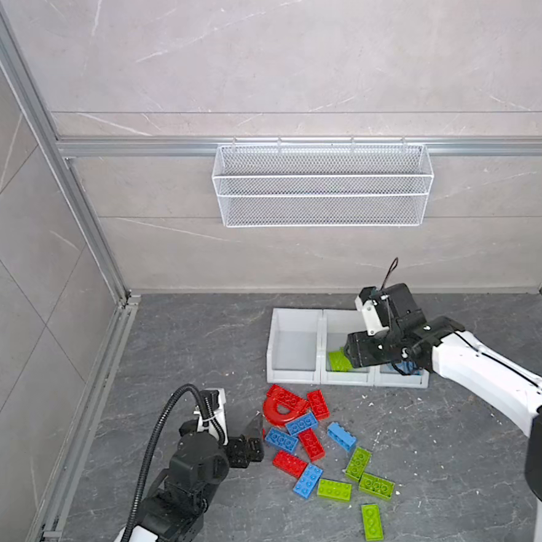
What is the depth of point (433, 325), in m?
0.68
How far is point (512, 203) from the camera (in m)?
1.06
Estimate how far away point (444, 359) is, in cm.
63.6
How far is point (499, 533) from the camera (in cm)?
84.0
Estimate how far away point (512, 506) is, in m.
0.87
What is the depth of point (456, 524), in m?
0.85
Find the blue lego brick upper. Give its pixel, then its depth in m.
(306, 421), 0.958 m
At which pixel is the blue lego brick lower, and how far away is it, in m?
(305, 483), 0.881 m
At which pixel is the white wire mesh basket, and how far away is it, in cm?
(393, 192), 89.7 cm
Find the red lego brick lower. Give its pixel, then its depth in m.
(290, 463), 0.901 m
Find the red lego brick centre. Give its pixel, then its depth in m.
(307, 437), 0.936 m
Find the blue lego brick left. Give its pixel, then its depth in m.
(281, 440), 0.933 m
